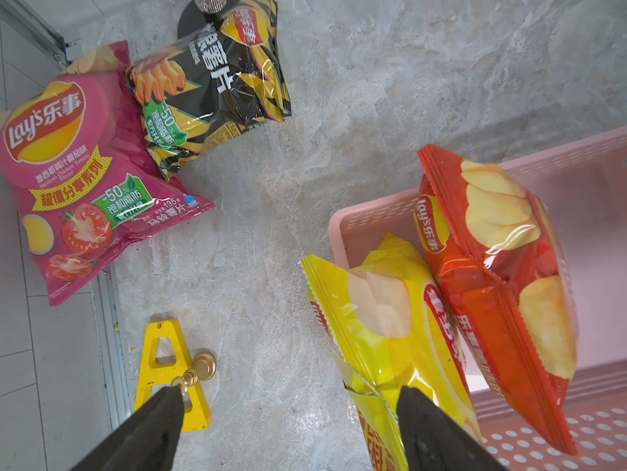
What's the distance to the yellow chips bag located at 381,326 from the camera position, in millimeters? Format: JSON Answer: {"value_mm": 142}
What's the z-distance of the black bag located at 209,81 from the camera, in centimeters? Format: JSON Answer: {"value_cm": 27.3}
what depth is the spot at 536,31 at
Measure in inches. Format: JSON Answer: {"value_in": 14.2}
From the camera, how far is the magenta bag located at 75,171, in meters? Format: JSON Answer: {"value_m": 0.258}
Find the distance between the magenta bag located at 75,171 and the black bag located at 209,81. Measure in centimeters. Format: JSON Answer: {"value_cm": 16.7}
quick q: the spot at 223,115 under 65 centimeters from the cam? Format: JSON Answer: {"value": true}
